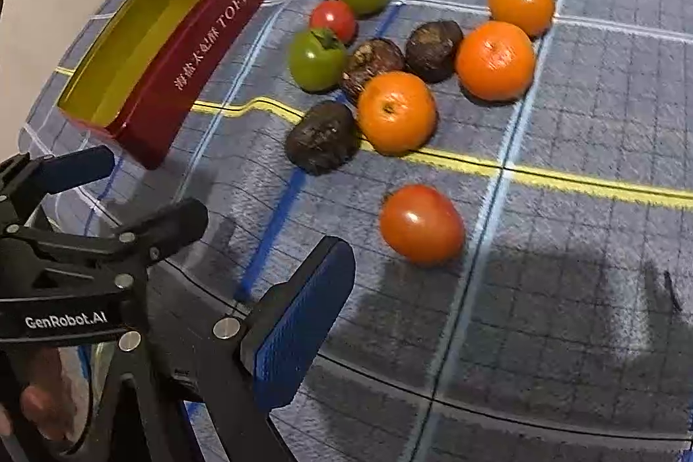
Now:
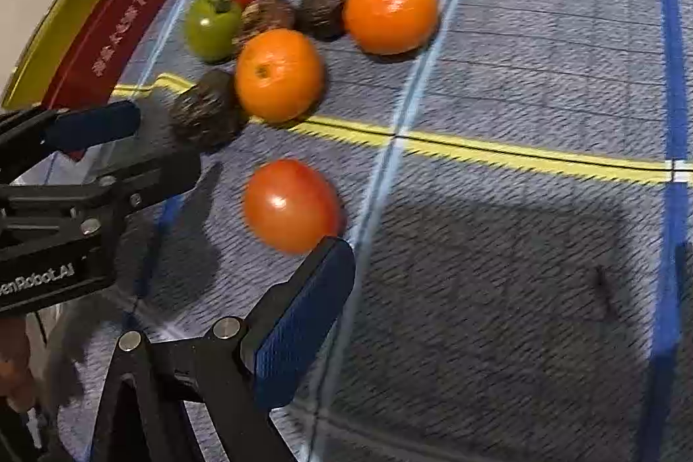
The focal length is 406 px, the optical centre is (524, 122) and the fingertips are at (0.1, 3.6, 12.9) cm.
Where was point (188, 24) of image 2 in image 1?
[287, 54]
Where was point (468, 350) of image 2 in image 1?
[568, 337]
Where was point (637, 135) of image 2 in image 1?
out of view
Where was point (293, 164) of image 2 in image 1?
[426, 188]
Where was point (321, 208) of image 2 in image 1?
[450, 226]
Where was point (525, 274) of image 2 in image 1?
[611, 278]
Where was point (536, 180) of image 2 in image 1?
[619, 206]
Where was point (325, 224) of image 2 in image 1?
[453, 238]
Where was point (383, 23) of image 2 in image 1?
[494, 75]
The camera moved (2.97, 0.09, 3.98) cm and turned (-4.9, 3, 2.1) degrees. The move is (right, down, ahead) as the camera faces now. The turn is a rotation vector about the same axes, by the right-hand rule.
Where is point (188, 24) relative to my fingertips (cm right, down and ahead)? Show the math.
Same point in image 1: (287, 54)
Lens distortion: too large to triangulate
Depth ≈ 15.0 cm
Right of the camera ≈ -17.2 cm
Down from the camera ≈ -5.0 cm
From the fingertips = (right, down, depth) - fingertips = (-17.2, -5.0, 15.0) - (0.1, 3.6, 12.9) = (-17.3, -8.6, 2.1) cm
Between the fingers? no
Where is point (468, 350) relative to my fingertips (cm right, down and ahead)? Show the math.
Same point in image 1: (568, 337)
Lens distortion: too large to triangulate
Depth ≈ 11.1 cm
Right of the camera ≈ -1.7 cm
Down from the camera ≈ 7.1 cm
From the fingertips = (right, down, depth) - fingertips = (-1.7, 7.1, 11.1) - (0.1, 3.6, 12.9) = (-1.8, 3.5, -1.8) cm
Between the fingers? no
